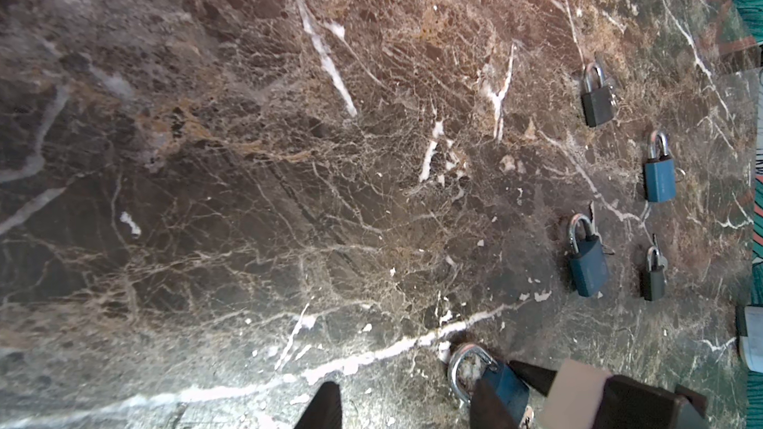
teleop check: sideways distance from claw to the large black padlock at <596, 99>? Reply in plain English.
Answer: For the fingers to line up with the large black padlock at <596, 99>, the hand should shift 17.4 centimetres right.
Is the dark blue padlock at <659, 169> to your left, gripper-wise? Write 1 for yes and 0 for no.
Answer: 0
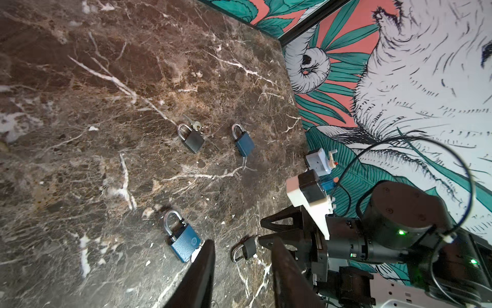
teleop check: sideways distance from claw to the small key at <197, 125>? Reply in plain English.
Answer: For the fingers to line up with the small key at <197, 125>, the hand should shift 7.8 centimetres left.
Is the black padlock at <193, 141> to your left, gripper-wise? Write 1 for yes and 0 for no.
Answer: 1
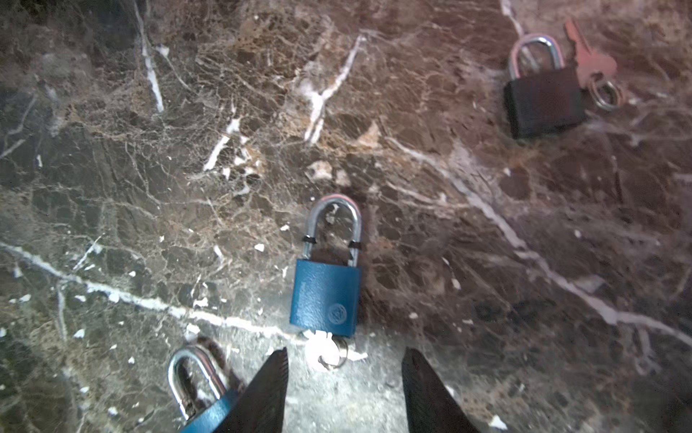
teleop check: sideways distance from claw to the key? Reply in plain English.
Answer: For the fingers to line up with the key, the hand should shift 13.5 centimetres right.
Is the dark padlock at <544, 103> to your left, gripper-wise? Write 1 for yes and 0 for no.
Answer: 0
